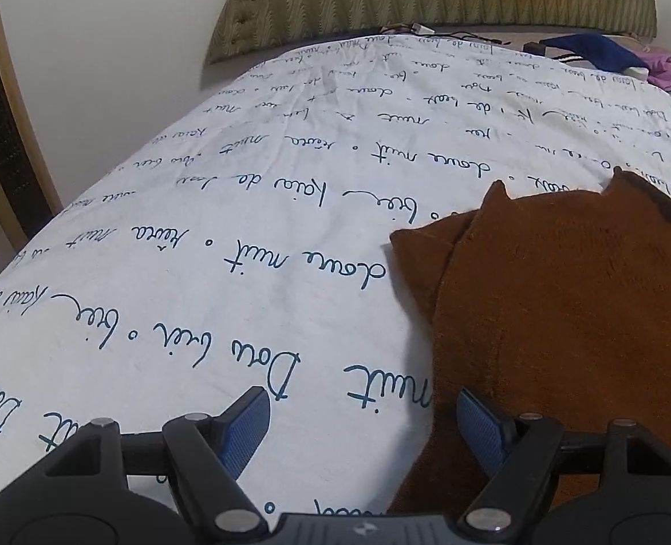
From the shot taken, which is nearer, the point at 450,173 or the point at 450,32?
the point at 450,173

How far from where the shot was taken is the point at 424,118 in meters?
0.366

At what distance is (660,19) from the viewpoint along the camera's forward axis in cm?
141.9

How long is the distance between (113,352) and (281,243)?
0.114 metres

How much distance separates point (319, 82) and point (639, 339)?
42.9 cm

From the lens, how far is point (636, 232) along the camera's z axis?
25.0 cm

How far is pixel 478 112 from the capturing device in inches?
15.13

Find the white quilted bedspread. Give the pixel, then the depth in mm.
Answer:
(151, 266), 232 mm

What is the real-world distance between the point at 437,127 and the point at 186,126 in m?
0.264

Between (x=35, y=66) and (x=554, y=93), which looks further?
(x=35, y=66)

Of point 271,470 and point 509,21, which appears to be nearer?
point 271,470

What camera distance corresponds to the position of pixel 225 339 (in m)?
0.200

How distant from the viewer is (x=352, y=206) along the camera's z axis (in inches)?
10.77

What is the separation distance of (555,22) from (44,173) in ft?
5.036

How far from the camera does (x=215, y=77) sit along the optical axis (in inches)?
34.12

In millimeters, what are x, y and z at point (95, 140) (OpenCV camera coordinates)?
(-530, -293, 808)

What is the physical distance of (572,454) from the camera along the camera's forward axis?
0.269ft

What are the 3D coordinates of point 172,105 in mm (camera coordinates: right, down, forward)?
(-366, -374, 858)
